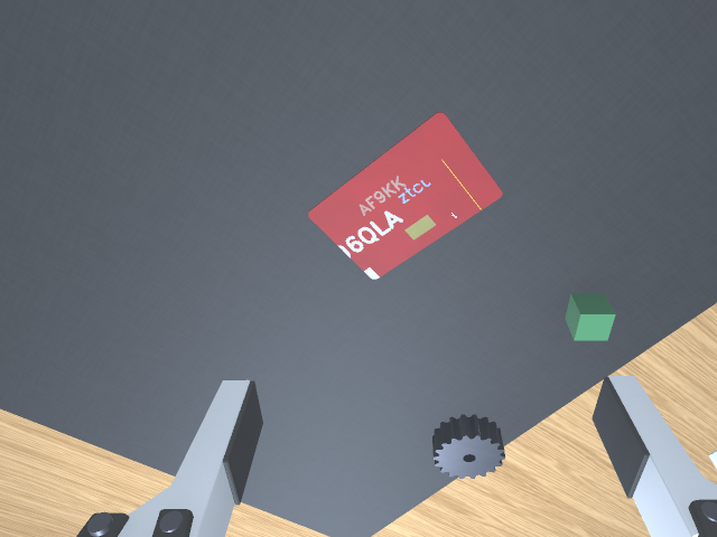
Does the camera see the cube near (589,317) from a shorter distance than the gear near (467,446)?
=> Yes
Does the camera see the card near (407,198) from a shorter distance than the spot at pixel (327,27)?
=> No
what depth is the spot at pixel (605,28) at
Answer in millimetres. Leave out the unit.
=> 192
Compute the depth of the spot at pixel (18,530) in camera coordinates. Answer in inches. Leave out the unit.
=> 69.5
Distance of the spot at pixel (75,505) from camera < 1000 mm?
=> No
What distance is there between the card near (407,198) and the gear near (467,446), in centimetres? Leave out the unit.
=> 18.3
